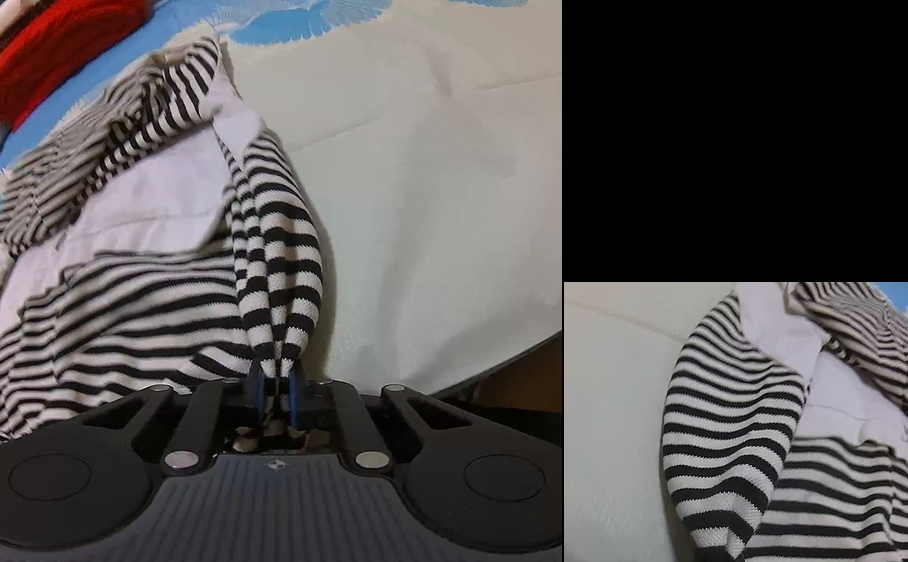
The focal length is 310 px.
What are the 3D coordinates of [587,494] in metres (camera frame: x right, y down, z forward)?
(-0.084, 0.039, 0.155)

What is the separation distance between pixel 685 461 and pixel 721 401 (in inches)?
1.97

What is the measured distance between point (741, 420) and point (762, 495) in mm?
56

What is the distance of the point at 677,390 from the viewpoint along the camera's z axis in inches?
7.91

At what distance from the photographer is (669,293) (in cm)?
26.8

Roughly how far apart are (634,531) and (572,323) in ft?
0.553

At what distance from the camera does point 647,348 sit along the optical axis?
224 millimetres

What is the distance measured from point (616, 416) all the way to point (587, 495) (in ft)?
0.180

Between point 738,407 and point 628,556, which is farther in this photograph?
point 738,407

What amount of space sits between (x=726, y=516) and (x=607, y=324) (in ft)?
0.585

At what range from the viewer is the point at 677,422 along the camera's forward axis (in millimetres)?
186

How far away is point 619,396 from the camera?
19.4 cm

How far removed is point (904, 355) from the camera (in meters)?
0.329

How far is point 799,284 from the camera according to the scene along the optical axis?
32.3cm

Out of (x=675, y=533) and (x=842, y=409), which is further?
(x=842, y=409)

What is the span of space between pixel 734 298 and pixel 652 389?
14.3 centimetres

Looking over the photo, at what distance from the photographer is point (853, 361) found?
0.304 metres

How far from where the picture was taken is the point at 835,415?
249 millimetres

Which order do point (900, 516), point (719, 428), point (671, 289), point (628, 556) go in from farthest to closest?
1. point (671, 289)
2. point (900, 516)
3. point (719, 428)
4. point (628, 556)

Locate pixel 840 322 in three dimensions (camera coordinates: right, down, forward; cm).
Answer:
(11.2, -11.0, 30.5)

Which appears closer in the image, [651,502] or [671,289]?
[651,502]

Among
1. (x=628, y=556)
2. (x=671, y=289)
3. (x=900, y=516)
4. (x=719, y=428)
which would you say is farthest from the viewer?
(x=671, y=289)

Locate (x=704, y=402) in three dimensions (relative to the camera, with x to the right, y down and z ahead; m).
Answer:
(-0.020, -0.013, 0.197)
